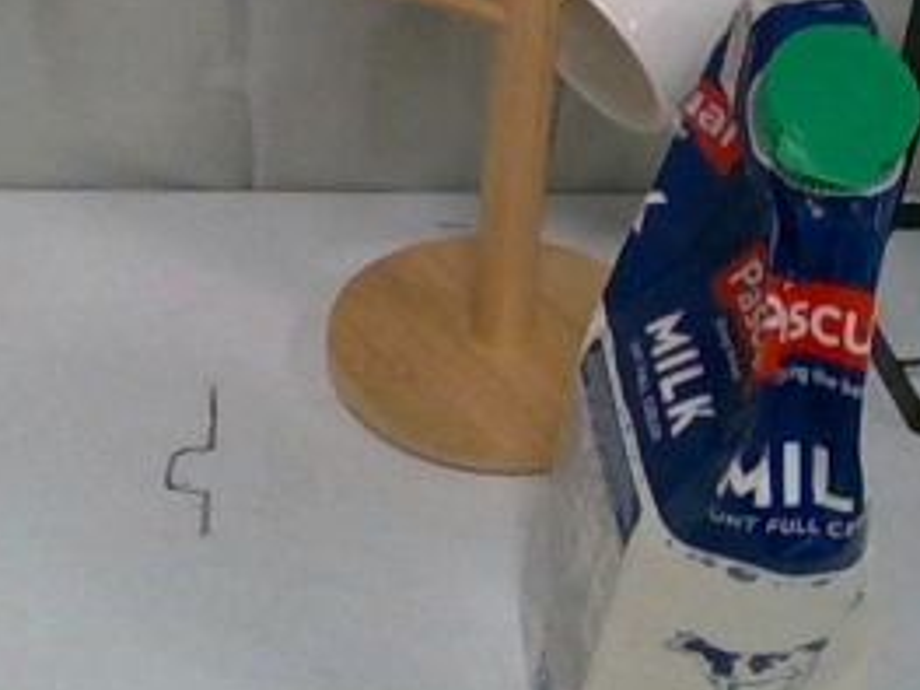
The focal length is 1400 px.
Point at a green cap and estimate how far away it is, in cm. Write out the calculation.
Pixel: (834, 103)
Opposite edges: (777, 51), (893, 168)
Span in the image = √((893 − 777)² + (168 − 51)²) = 165 px
True span ≈ 3.1 cm
Depth = focal length × true span / span in the image = 1400 × 3.1 / 165 = 26.3 cm
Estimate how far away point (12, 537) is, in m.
0.44
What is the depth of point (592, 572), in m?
0.33
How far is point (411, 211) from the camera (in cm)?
60.3
